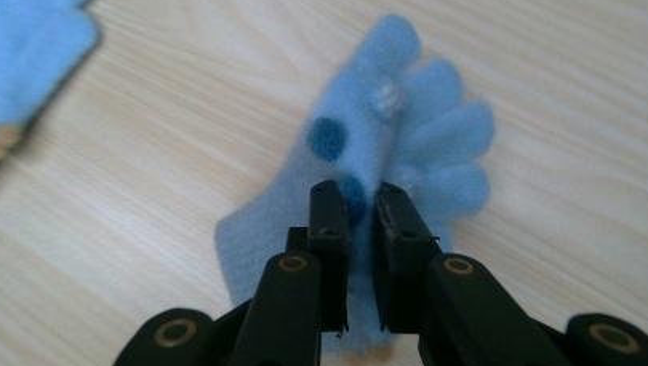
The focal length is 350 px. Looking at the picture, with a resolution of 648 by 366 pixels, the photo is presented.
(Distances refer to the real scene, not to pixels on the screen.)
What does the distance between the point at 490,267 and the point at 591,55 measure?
102 millimetres

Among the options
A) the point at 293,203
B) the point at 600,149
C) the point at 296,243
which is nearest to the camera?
the point at 296,243

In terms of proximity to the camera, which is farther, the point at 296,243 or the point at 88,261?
the point at 88,261

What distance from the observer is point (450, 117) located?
0.359 feet

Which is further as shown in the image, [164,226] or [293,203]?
[164,226]

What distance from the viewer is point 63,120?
163mm

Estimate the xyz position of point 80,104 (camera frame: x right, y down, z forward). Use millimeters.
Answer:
(-116, -38, 163)

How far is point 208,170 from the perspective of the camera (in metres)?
0.16

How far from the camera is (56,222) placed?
15.8 cm

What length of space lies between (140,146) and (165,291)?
67 millimetres

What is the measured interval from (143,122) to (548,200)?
18.2 cm

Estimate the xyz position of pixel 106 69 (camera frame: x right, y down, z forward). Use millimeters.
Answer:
(-105, -55, 164)

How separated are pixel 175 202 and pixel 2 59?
10.3 cm

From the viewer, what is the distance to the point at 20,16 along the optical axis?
0.16 meters

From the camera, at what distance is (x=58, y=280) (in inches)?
6.13

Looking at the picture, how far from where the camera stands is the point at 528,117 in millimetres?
149

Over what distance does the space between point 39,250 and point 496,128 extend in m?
0.21

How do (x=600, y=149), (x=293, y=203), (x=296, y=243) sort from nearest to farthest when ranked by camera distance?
(x=296, y=243) < (x=293, y=203) < (x=600, y=149)

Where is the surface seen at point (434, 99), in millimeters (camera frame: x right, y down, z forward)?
(34, -26, 109)

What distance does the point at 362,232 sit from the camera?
85mm

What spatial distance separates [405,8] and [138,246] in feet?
0.53

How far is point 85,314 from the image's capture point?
153mm
